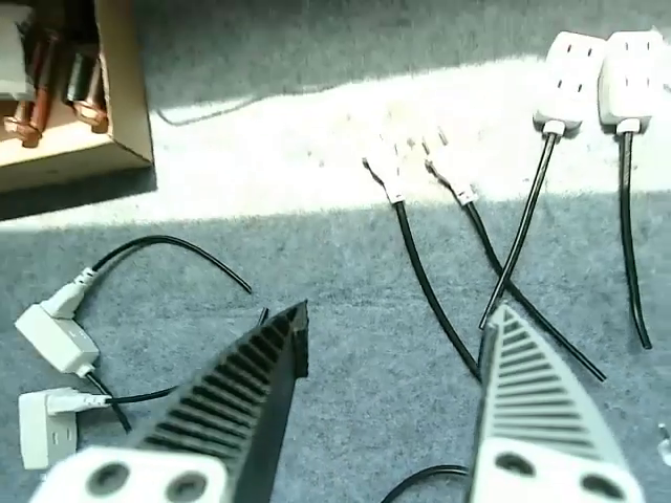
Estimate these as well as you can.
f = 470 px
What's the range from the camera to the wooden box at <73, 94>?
Around 13.0 inches

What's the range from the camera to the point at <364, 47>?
Around 12.7 inches

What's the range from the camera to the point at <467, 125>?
Around 12.2 inches

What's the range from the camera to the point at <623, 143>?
Around 11.5 inches

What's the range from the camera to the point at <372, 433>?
Around 11.9 inches

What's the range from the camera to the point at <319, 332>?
Around 12.3 inches

